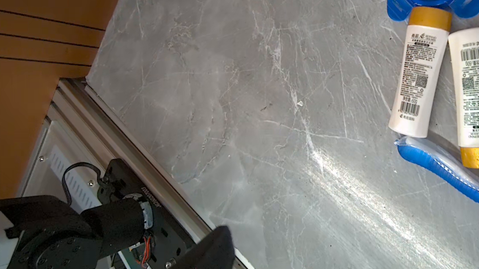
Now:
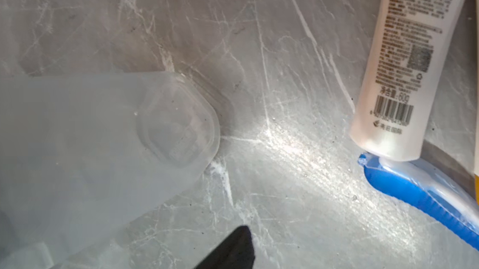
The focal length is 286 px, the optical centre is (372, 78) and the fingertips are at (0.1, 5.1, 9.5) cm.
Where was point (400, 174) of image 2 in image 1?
[417, 147]
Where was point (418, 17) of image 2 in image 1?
[419, 61]
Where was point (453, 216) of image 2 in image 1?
[449, 173]
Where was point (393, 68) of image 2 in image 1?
[408, 86]
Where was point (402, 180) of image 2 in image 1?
[419, 151]
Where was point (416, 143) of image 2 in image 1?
[424, 127]
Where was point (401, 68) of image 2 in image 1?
[412, 86]
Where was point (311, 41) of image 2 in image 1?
[368, 79]
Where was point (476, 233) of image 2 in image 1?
[462, 181]
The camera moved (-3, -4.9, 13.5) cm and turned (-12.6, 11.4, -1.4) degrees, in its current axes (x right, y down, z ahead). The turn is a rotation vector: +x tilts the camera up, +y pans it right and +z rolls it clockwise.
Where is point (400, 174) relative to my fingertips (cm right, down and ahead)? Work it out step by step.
Match in image 1: (417, 147)
Lens distortion: small
Corrected for the turn = (417, 147) rotated by (12.6, -11.4, 1.4) degrees = (358, 83)
Shift in y = 83 − 174 = -91 px
Pixels from centre = 83 − 78 = 5 px
Depth = (focal length × move down − pixels from centre × move ahead) / shift = (286 × (-4.9) − 5 × 13.5) / (-91) = (-1401.4 − 67.5) / (-91) = -1468.9 / (-91) = 16.1 cm
Right of the camera ≈ 1.6 cm
Down from the camera ≈ 5.1 cm
Offset = (right, down, depth) − fingertips = (1.6, 5.1, 16.1) − (0.1, 5.1, 9.5) = (1.5, 0.0, 6.6) cm
Between the fingers? no
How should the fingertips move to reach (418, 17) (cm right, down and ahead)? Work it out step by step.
Match in image 1: (419, 61)
Lens distortion: small
Corrected for the turn = (419, 61) rotated by (12.6, -11.4, 1.4) degrees = (363, -3)
Shift in x = 363 − 418 = -55 px
Pixels from centre = 363 − 372 = -9 px
Depth = (focal length × move right − pixels from centre × move ahead) / shift = (286 × (-3) − (-9) × 13.5) / (-55) = (-858 − (-121.5)) / (-55) = -736.5 / (-55) = 13.4 cm
Right of the camera ≈ 2.2 cm
Down from the camera ≈ -2.7 cm
Offset = (right, down, depth) − fingertips = (2.2, -2.7, 13.4) − (0.1, 5.1, 9.5) = (2.1, -7.8, 3.9) cm
Between the fingers? no
